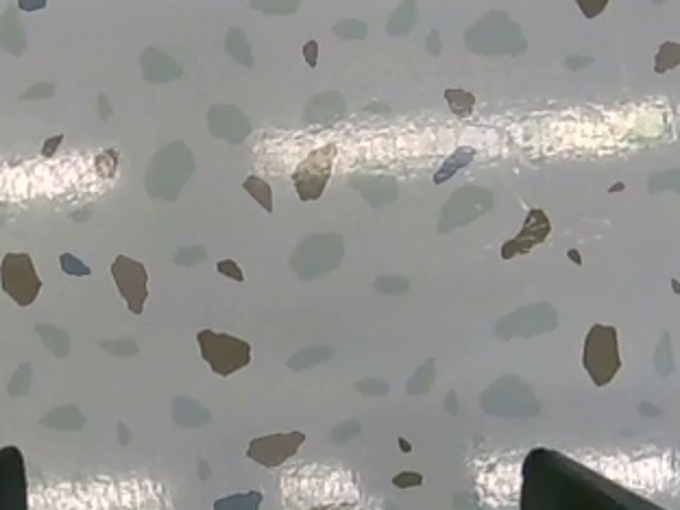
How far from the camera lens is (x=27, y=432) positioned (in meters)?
0.301

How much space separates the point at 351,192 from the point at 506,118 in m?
0.056

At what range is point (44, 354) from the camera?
0.300 m

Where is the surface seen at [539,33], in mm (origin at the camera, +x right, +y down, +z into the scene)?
(63, -70, 292)

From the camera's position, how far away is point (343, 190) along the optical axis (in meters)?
0.295

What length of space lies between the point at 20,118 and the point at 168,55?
5.7 cm

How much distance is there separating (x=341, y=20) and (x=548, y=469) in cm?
19.5

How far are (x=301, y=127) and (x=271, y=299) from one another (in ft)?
0.192

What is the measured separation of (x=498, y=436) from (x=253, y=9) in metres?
0.166

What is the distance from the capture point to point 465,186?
293 millimetres

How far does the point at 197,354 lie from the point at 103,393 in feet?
0.123

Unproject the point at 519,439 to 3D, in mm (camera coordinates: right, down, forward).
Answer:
(62, 63, 294)

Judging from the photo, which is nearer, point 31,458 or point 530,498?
point 530,498

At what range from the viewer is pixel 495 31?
29.2 cm

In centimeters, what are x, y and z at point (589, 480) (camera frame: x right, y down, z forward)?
(3.7, 3.3, 12.5)

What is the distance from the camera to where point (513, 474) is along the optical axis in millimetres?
294

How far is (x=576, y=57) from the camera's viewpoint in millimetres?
292

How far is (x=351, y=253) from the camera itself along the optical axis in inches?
11.62

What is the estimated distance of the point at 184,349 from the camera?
0.298m

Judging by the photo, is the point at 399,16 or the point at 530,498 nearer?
the point at 530,498

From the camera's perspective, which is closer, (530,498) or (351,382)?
(530,498)
